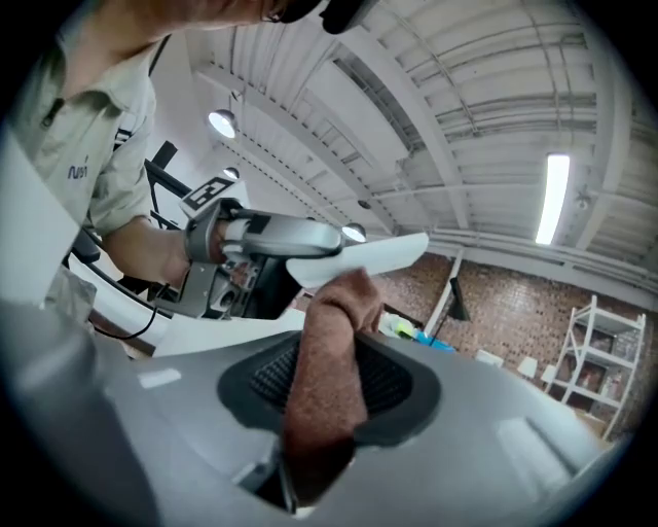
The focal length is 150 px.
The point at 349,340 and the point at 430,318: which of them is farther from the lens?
point at 430,318
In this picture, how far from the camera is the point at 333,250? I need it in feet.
0.4
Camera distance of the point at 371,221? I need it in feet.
15.2
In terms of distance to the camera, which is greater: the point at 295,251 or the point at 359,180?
point at 359,180
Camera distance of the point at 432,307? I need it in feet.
8.1
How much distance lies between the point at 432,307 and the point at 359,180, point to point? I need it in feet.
9.6
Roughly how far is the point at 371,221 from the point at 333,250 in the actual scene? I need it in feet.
15.8
